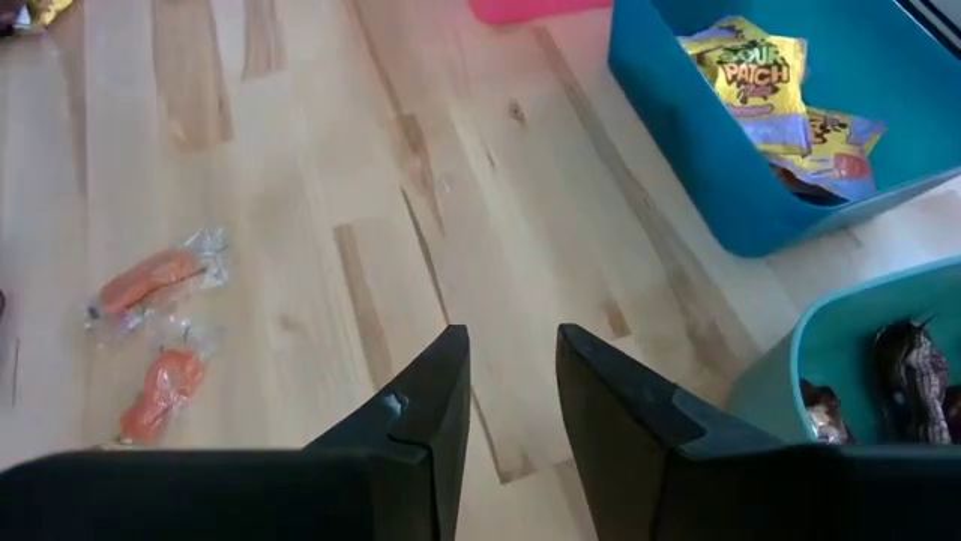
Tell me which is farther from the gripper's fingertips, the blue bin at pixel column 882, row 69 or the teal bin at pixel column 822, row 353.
blue bin

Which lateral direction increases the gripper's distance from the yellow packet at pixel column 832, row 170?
left

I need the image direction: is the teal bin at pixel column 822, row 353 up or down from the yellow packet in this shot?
down

